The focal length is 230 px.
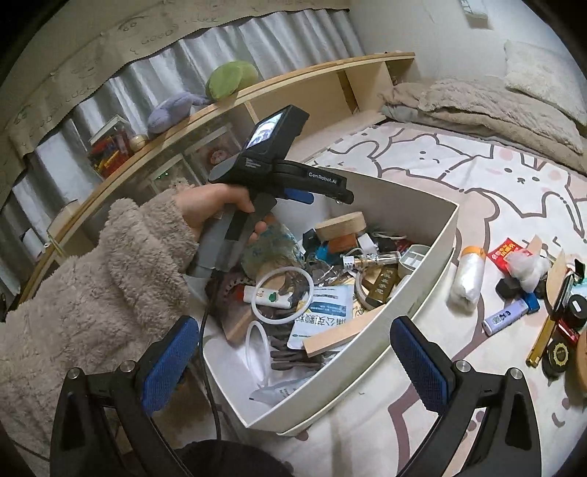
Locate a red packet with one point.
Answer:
[505, 250]

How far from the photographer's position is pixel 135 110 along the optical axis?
0.534 m

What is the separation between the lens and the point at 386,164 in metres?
0.546

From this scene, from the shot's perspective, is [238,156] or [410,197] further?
[410,197]

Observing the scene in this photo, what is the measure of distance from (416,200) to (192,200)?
0.868 feet

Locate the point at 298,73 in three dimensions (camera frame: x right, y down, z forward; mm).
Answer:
(9, -544, 534)

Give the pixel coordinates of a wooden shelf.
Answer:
(257, 95)

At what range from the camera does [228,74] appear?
42.0 centimetres

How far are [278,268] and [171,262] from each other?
152 mm

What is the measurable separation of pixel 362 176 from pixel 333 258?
0.134 m

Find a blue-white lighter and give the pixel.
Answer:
(502,317)

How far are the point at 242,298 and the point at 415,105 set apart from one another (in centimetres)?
88.9

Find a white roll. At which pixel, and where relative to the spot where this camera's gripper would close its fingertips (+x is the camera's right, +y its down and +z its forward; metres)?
(467,275), offset (0.213, -0.007, 0.091)

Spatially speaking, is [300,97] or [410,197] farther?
[300,97]

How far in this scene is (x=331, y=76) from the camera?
0.844 meters

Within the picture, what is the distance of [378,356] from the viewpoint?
202 mm

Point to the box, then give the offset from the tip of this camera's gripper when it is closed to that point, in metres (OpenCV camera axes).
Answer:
(433, 253), offset (0.130, -0.035, 0.058)

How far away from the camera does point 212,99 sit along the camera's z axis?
1.511 ft

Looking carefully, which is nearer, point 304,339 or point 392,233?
point 304,339

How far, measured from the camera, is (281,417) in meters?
0.141

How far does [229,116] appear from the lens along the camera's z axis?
0.569 m

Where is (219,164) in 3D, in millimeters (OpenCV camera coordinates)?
(-78, -90, 212)
